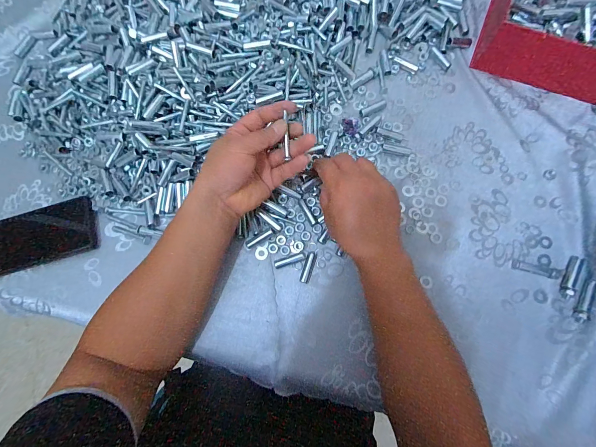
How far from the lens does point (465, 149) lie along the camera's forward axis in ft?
1.368

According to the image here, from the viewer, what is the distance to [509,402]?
0.344 m

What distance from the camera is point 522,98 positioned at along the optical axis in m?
0.428

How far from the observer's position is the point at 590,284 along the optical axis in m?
0.364

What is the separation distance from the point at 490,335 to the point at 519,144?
0.262 meters

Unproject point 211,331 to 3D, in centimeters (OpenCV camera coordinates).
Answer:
(-11.0, 13.7, 37.1)

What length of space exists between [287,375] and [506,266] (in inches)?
12.28

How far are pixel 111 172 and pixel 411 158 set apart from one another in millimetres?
417

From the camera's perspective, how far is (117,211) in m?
0.406

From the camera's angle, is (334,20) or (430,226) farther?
(334,20)

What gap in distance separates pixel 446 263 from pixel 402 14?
0.375 m

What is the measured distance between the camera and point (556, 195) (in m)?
0.397

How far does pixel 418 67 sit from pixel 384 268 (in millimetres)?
321

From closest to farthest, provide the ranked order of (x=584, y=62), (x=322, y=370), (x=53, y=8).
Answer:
(x=322, y=370) → (x=584, y=62) → (x=53, y=8)

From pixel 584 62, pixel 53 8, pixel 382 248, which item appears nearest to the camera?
pixel 382 248

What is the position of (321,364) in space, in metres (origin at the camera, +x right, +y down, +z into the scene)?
(0.029, 0.175, 0.363)

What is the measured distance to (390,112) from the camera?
0.432 meters

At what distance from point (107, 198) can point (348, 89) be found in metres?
0.379

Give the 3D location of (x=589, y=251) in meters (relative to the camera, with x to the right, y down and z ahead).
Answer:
(0.368, 0.035, 0.375)

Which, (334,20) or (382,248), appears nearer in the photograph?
(382,248)

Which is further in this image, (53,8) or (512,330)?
(53,8)

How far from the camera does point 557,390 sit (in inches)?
13.49

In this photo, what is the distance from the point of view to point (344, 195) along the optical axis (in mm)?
321
